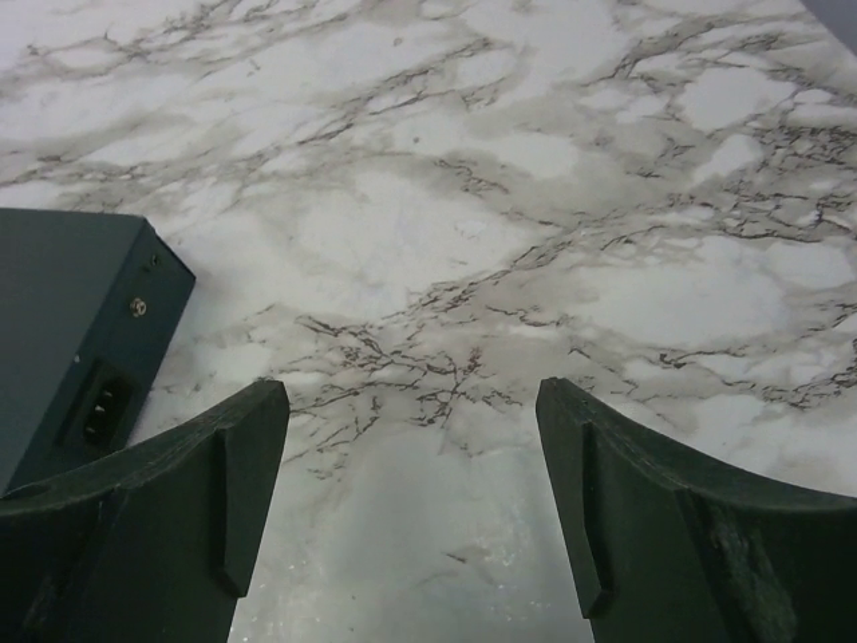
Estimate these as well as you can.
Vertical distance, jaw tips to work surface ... 4.9 cm
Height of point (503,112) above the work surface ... 0.0 cm
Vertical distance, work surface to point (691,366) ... 0.0 cm
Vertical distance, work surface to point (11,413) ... 4.4 cm
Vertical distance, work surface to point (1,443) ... 4.5 cm
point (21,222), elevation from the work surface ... 4.5 cm
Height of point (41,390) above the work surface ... 4.4 cm
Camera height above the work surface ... 18.8 cm
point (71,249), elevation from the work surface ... 4.5 cm
